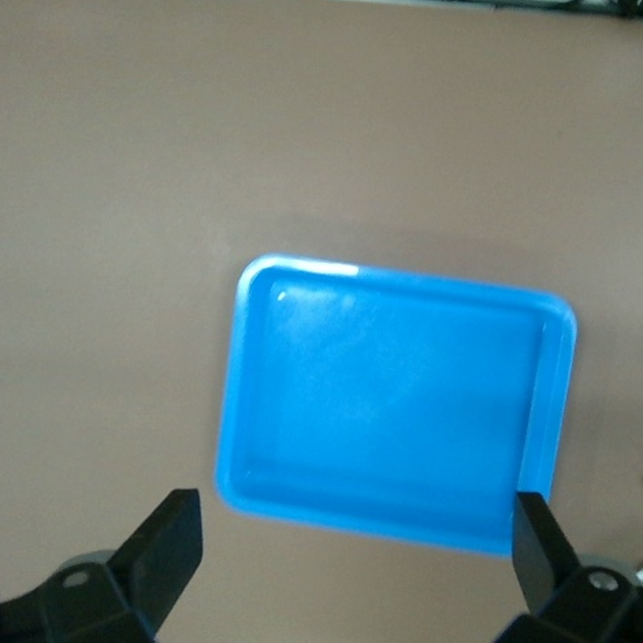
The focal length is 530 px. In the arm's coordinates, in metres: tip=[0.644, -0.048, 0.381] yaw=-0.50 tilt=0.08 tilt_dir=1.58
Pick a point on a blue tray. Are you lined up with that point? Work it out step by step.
Blue tray: at (400, 397)
Spot straight below the gripper: (395, 373)
Offset right in the image ≈ 0.004 m
Offset up in the image ≈ -0.024 m
Image right, in the arm's axes = (cos(yaw), sin(yaw)) = (cos(-0.50), sin(-0.50)) = (0.878, -0.479)
Image up, in the arm's axes = (-sin(yaw), cos(yaw)) = (0.479, 0.878)
Move = offset right * image right + offset up * image up = 0.004 * (0.878, -0.479) + (-0.024) * (0.479, 0.878) = (-0.008, -0.023) m
New position = tip + move = (0.644, -0.048) + (-0.008, -0.023) = (0.636, -0.071) m
Length of the move = sqrt((-0.008)^2 + (-0.023)^2) = 0.024 m
Lined up (within 0.02 m)? 0.024 >= 0.02, so no
